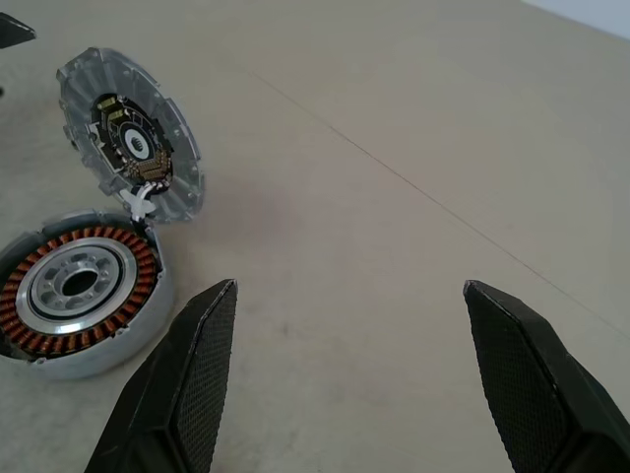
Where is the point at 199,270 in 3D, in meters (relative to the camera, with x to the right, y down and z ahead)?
(-0.067, 0.022, 0.234)

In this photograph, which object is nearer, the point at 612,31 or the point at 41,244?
the point at 41,244

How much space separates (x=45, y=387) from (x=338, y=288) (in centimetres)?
15.8

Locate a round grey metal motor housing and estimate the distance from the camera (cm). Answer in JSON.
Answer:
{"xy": [74, 306], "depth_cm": 19.8}

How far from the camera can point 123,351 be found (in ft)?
0.62

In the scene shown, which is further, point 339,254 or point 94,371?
point 339,254

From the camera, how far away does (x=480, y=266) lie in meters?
0.24

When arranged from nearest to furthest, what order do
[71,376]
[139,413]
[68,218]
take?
1. [139,413]
2. [71,376]
3. [68,218]

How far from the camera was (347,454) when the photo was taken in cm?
16.6

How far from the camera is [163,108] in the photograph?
0.17 m

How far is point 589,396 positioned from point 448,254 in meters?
0.18

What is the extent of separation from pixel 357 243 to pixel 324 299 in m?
0.05

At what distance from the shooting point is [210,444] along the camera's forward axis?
0.08 m

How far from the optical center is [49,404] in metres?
0.18

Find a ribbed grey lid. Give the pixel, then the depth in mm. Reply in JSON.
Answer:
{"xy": [133, 137], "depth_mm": 195}

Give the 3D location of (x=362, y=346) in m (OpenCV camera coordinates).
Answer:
(0.027, 0.058, 0.201)

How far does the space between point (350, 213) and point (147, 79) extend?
0.15 meters

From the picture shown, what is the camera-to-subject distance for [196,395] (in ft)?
0.24

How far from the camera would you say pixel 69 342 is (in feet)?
0.61
